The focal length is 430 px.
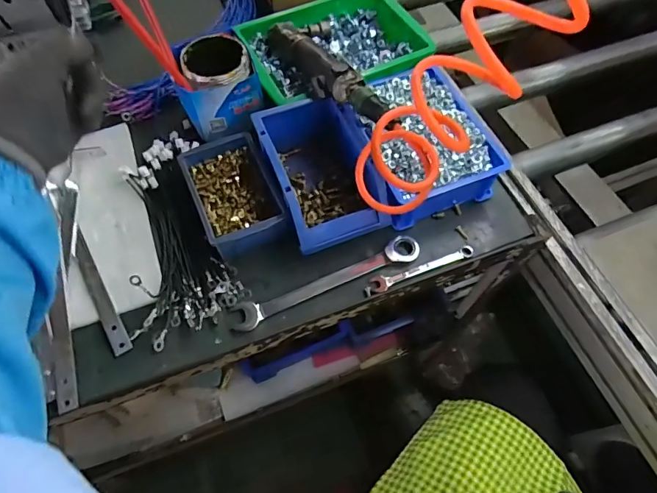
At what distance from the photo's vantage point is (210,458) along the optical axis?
40.19 inches

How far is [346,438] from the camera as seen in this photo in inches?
46.22

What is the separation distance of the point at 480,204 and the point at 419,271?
13.0 centimetres

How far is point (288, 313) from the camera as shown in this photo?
1.585 ft

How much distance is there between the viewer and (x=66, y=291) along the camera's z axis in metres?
0.481

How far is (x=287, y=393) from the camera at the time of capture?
2.770 feet

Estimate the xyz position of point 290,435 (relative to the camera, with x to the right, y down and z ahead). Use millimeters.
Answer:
(-99, 499, 1136)

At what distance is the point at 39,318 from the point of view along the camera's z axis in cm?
32.4

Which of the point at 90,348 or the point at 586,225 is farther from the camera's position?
the point at 586,225

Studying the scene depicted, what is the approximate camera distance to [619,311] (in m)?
0.496

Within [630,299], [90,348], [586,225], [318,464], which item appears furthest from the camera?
[318,464]

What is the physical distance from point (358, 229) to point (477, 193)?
16.8cm

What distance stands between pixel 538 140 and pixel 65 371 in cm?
95.5

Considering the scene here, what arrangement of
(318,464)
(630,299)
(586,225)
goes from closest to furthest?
(630,299), (586,225), (318,464)

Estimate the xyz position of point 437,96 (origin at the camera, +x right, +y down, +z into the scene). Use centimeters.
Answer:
(14.2, -19.6, 56.1)

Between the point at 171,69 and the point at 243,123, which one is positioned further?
the point at 243,123

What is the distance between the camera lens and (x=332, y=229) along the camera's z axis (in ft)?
1.628

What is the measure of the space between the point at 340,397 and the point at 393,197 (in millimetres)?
859

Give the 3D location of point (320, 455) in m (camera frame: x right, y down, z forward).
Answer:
(-0.021, 0.552, 1.141)

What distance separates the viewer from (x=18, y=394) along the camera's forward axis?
0.272 metres

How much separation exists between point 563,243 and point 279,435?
0.875 meters

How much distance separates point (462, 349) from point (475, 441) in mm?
572

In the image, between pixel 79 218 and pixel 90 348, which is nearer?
pixel 90 348
